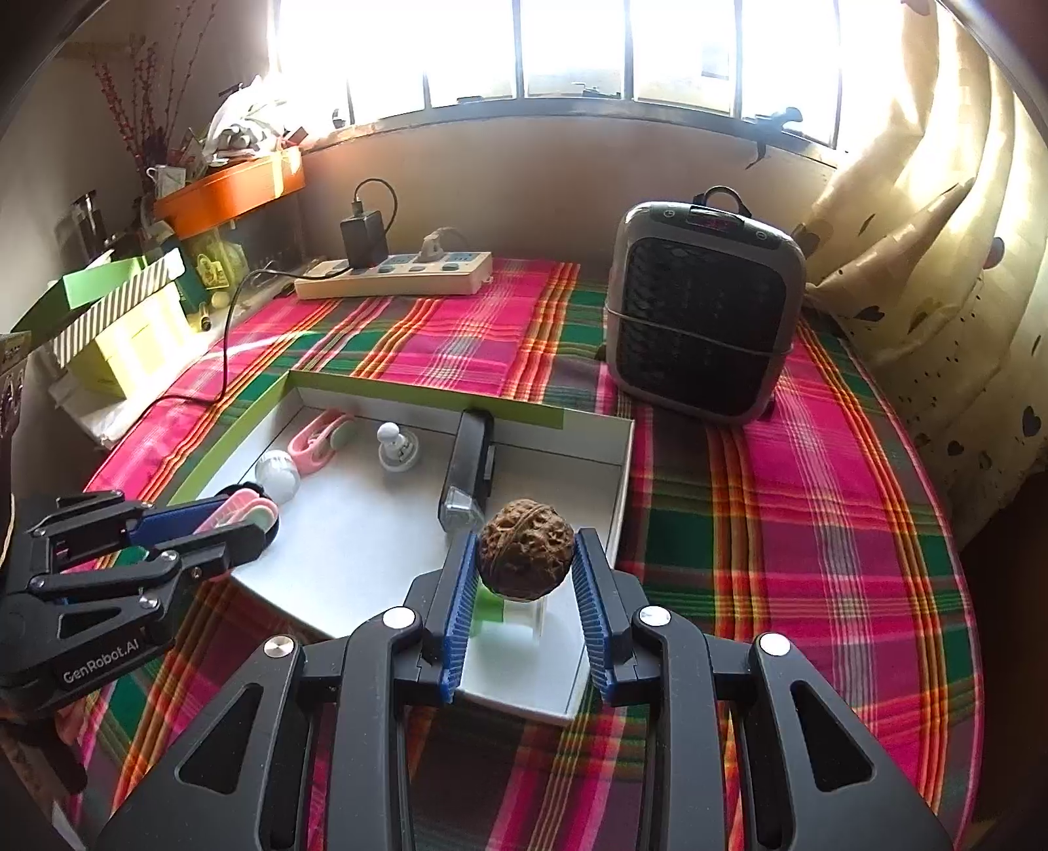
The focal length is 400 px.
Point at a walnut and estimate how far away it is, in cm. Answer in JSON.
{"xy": [525, 544], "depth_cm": 10.6}
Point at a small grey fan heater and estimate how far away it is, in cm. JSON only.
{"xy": [704, 288], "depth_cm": 19.3}
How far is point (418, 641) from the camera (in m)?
0.075
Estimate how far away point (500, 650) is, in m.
0.154
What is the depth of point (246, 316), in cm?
44.3
